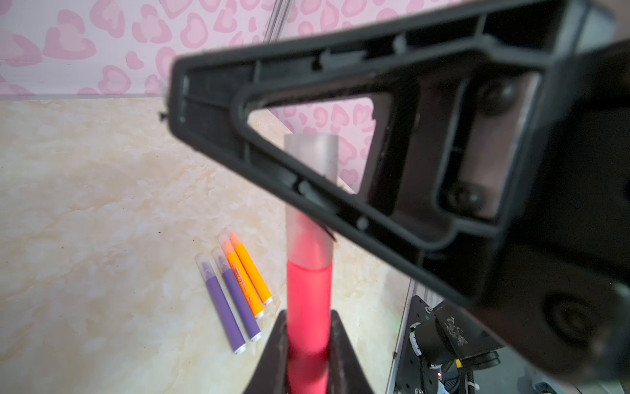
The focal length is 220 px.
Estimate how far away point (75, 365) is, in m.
0.212
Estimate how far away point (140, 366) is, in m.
0.232
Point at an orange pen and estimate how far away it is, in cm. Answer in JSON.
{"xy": [254, 304], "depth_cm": 31.4}
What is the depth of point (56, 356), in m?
0.209
